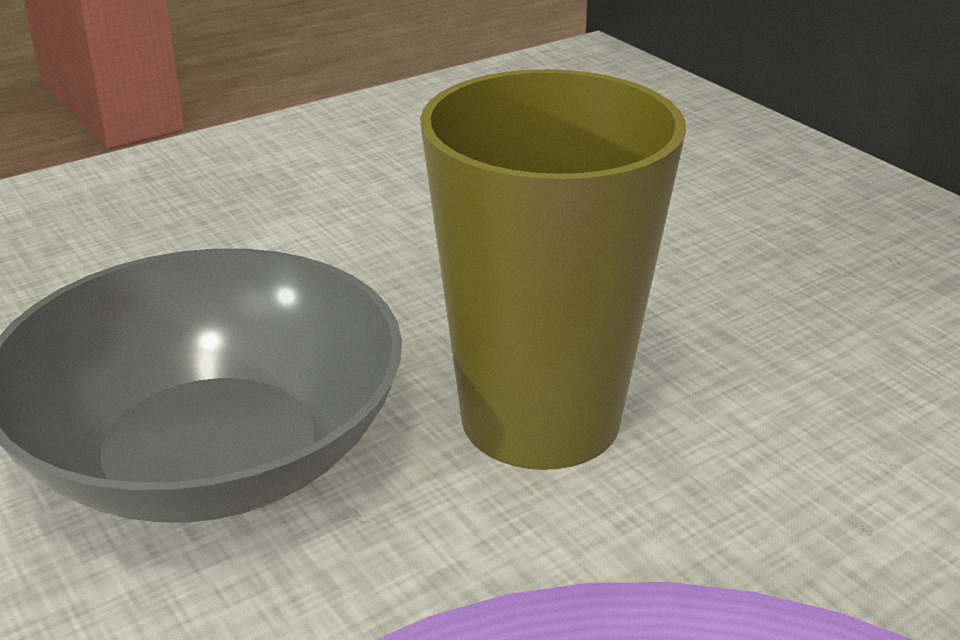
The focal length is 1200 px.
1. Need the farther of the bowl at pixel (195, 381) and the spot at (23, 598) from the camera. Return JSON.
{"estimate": "bowl at pixel (195, 381)"}
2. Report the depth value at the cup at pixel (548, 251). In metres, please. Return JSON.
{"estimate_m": 0.326}
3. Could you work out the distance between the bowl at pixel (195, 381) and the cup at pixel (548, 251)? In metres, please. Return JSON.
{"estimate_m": 0.149}
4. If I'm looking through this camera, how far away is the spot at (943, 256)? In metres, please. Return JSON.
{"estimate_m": 0.492}
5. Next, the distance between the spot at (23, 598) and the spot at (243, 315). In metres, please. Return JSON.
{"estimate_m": 0.124}
